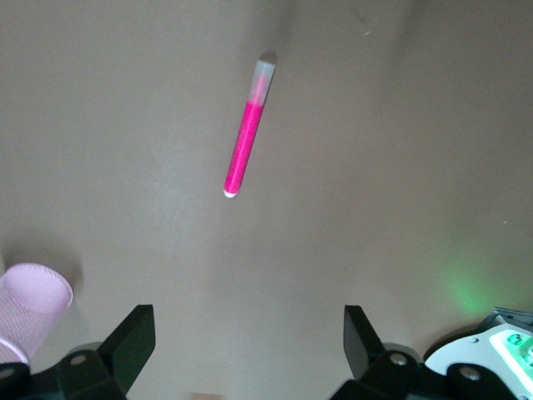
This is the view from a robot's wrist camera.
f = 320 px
(1) Which side of the pink cup do I put my fingers on to slide it farther from the gripper, right or left, in the camera view?
Options: left | right
Solution: right
(2) With pixel x growing to the right, is the pink cup's x-coordinate smaller or larger than the gripper's in the camera image?
Options: larger | smaller
Solution: smaller
